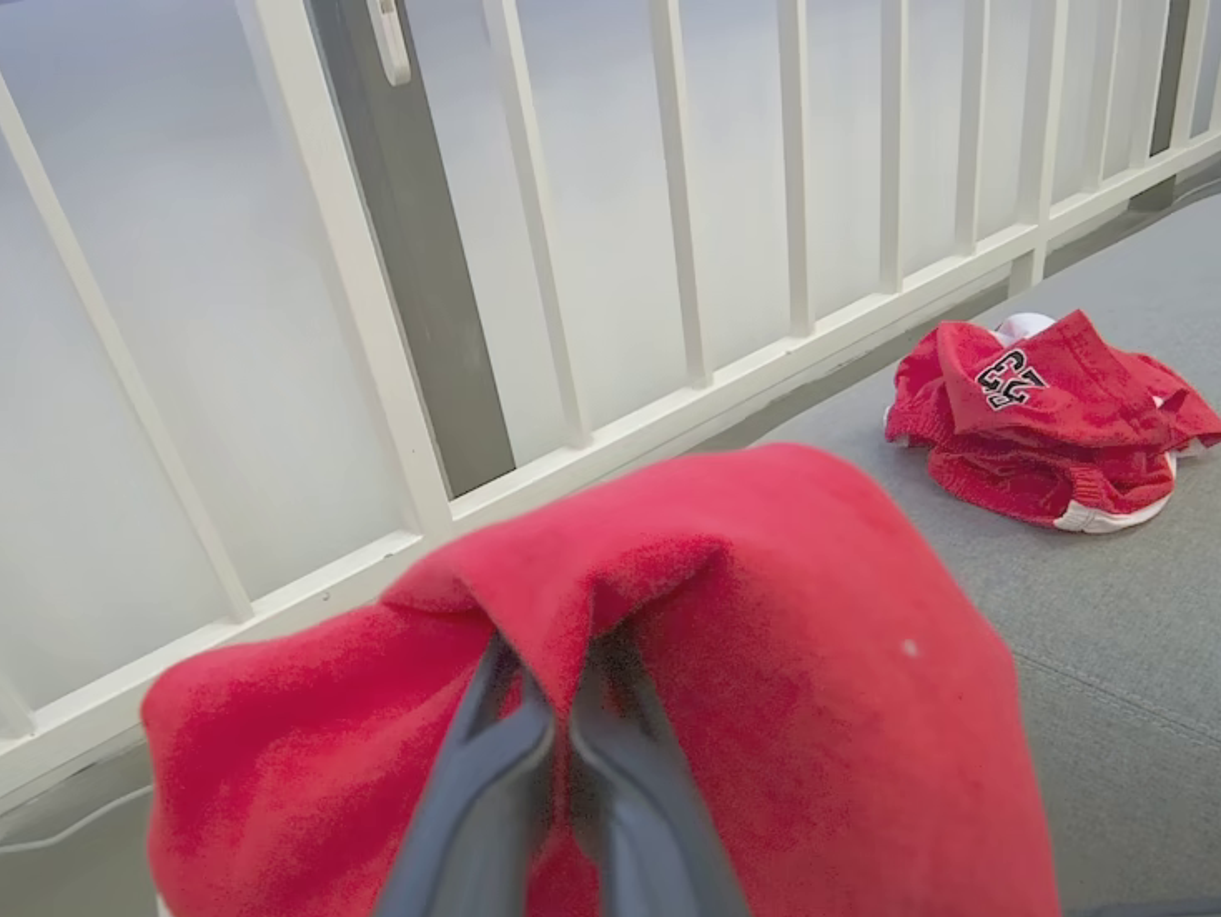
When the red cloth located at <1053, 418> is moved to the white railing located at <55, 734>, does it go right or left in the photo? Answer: Left
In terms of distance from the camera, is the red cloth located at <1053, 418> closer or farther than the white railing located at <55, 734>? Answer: Closer
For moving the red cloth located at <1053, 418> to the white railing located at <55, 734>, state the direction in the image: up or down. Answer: Down
